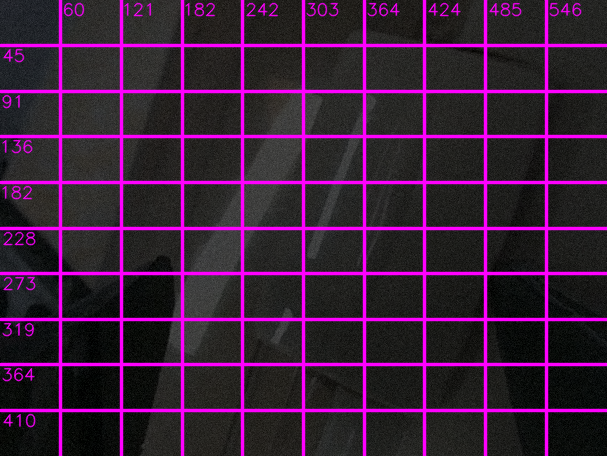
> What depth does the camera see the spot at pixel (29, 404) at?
roughly 3.3 in
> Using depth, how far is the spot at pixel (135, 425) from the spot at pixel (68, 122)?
roughly 20.5 in
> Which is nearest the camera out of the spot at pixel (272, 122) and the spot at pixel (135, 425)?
the spot at pixel (135, 425)
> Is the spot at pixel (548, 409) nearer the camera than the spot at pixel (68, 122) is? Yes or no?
yes
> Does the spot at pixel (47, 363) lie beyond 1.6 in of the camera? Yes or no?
yes
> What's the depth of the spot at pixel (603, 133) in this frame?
roughly 5.1 in
